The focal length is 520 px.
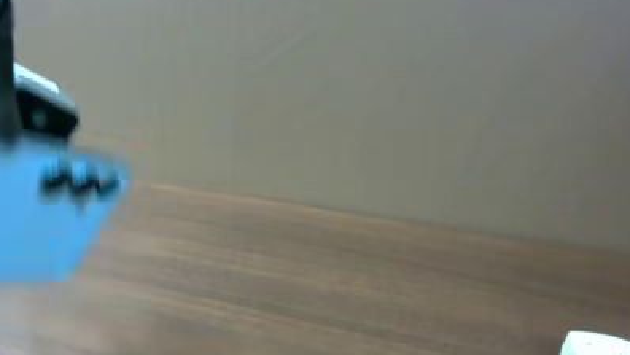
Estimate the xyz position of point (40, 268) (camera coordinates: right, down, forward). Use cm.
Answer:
(-12.6, 4.1, 22.0)

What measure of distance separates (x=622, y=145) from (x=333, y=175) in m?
0.301

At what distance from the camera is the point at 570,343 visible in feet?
1.315

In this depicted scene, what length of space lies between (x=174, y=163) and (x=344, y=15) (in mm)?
282

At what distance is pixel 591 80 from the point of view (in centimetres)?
56.0

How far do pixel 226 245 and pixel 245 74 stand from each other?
21.1cm

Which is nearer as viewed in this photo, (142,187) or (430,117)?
(430,117)

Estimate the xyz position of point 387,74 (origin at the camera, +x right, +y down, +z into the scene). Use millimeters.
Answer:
(76, -112, 589)

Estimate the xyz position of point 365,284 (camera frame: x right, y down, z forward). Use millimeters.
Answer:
(46, 101, 493)

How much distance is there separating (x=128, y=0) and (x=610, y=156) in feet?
1.849

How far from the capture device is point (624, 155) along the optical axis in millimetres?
579

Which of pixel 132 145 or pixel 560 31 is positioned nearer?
pixel 560 31

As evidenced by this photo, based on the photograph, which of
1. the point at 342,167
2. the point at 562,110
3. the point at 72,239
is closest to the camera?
the point at 72,239

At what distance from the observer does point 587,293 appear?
51.7 centimetres

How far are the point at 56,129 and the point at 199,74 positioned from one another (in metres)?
0.366

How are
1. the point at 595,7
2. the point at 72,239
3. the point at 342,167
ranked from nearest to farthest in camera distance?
the point at 72,239 → the point at 595,7 → the point at 342,167

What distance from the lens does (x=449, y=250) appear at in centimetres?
57.4

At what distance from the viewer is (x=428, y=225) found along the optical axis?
0.631 meters

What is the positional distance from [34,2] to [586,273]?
0.709m

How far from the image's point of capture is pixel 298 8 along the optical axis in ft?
1.905

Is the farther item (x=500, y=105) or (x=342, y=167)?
(x=342, y=167)

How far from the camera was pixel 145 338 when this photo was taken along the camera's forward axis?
38.2 cm

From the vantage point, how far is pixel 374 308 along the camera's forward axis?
1.502 ft
